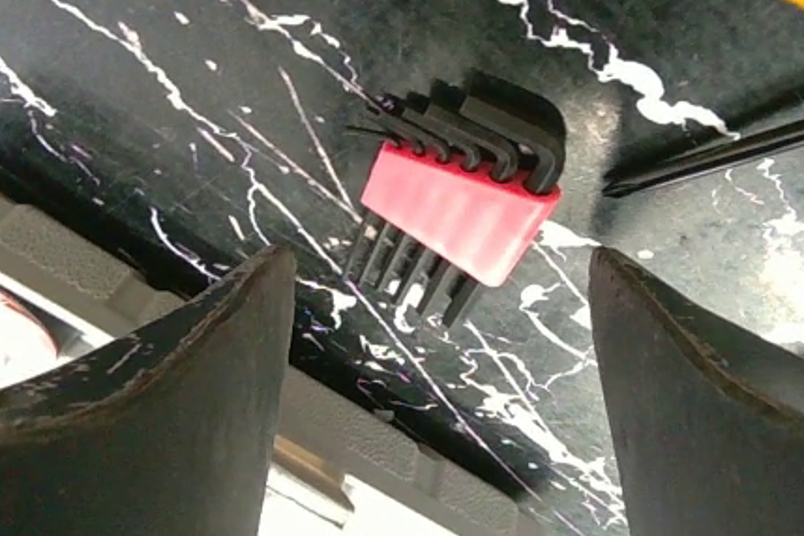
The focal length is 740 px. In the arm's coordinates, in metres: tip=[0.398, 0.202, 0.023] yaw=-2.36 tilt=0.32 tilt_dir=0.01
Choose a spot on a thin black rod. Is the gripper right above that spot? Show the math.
Thin black rod: pixel (784, 135)
Where the gripper would land: (452, 250)
Gap right in the picture ≈ 0.058 m
Gap up in the picture ≈ 0.034 m
Picture right, in the arm's axes = (cos(yaw), sin(yaw)) = (cos(-2.36), sin(-2.36)) = (-0.710, -0.704)
Picture up, in the arm's axes = (-sin(yaw), cos(yaw)) = (0.704, -0.710)
Move = gap right × picture right + gap up × picture up = 0.058 × (-0.710, -0.704) + 0.034 × (0.704, -0.710) = (-0.017, -0.065) m
New position = tip + move = (0.398, 0.202) + (-0.017, -0.065) = (0.381, 0.137) m
Length of the move = √((-0.017)² + (-0.065)²) = 0.067 m
Lined up (within 0.02 m)? 0.067 ≥ 0.02, so no
